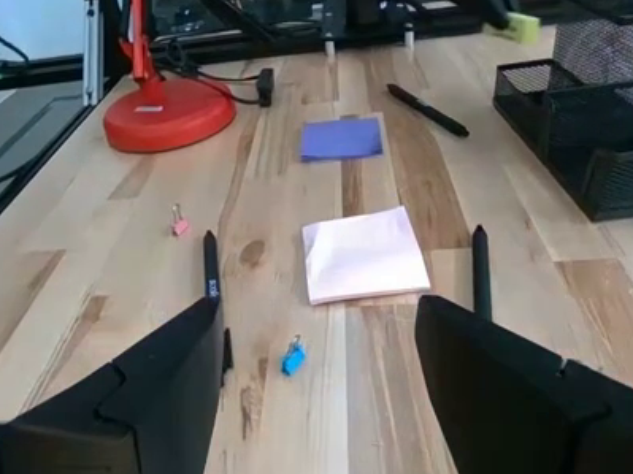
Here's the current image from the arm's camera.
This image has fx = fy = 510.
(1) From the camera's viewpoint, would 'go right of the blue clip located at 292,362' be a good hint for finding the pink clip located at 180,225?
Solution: No.
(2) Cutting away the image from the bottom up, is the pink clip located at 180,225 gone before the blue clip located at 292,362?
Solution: No.
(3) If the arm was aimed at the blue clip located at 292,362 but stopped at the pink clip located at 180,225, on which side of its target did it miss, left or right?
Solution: Left.
